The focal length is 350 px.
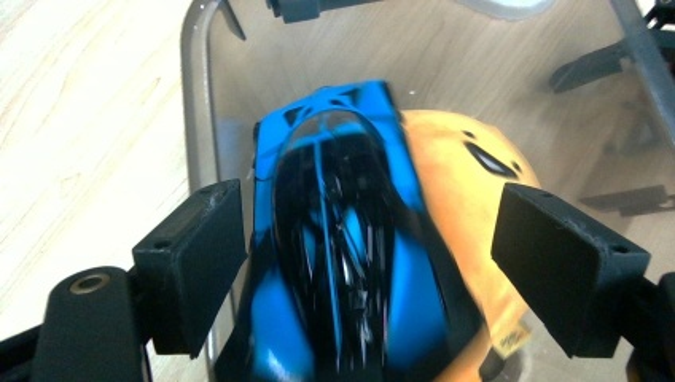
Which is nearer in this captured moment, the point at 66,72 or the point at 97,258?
the point at 97,258

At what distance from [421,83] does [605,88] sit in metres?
0.14

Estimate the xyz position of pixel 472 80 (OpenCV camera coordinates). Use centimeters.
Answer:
(10.1, -8.3, 25.8)

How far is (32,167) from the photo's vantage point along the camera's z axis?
0.826 ft

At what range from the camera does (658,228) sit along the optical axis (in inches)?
9.08

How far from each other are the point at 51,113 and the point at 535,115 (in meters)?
0.36

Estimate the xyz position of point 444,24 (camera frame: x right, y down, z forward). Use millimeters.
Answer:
(84, -130, 268)

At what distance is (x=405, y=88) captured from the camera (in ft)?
0.84

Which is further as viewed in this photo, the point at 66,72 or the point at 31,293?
the point at 66,72

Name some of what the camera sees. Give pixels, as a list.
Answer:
- orange plush toy [462,207]

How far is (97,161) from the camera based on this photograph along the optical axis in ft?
0.82

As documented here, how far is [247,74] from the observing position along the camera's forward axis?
10.38 inches

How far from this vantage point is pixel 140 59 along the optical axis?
269mm

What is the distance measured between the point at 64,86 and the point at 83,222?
0.362ft

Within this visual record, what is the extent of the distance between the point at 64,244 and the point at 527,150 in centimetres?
33.3

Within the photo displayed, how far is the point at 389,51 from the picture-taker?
0.868 ft

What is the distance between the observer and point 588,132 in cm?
24.6
